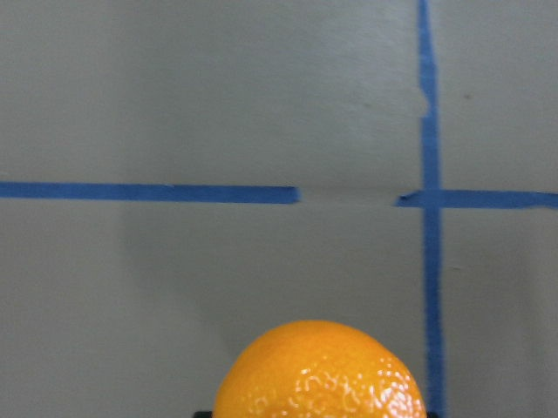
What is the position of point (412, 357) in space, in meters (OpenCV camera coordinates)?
(0.071, 0.080, 0.214)

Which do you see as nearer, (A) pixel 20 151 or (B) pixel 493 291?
(B) pixel 493 291

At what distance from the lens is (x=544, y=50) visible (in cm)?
22.2

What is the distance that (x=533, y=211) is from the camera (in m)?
0.216

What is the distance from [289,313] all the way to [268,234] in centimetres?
4.5

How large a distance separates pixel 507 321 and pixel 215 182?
0.573 ft

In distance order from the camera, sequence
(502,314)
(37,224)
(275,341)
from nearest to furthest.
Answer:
(275,341) < (502,314) < (37,224)

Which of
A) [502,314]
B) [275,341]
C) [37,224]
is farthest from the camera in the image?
[37,224]

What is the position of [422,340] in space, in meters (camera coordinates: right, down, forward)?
(0.076, 0.071, 0.215)

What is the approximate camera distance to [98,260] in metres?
0.232

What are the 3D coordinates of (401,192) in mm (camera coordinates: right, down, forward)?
(67, -8, 222)

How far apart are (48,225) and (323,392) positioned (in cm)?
18.6

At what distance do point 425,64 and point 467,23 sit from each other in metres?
0.034

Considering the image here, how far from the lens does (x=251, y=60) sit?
235 millimetres

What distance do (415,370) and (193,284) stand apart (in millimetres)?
129

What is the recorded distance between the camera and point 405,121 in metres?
0.225

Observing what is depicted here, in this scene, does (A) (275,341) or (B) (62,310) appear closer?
(A) (275,341)

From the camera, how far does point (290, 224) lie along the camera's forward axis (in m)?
0.225

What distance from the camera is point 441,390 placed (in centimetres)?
21.1

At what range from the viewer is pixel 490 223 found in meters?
0.217

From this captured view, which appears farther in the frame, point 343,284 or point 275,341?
point 343,284

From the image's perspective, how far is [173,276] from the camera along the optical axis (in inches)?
8.97

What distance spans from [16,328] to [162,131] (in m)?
0.143
